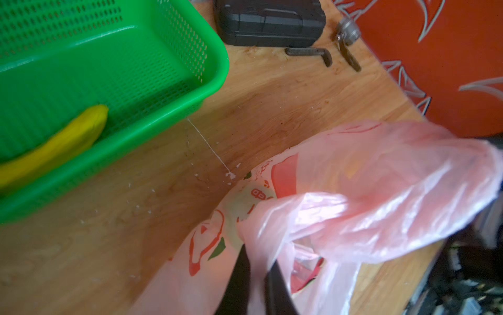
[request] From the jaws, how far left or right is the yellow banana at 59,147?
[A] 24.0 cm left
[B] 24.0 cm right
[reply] A
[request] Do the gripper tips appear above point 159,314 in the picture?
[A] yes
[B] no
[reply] A
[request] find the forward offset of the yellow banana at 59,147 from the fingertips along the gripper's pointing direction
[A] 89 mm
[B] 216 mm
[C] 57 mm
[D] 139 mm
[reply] D
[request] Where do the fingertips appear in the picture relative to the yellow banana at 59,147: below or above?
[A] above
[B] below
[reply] B
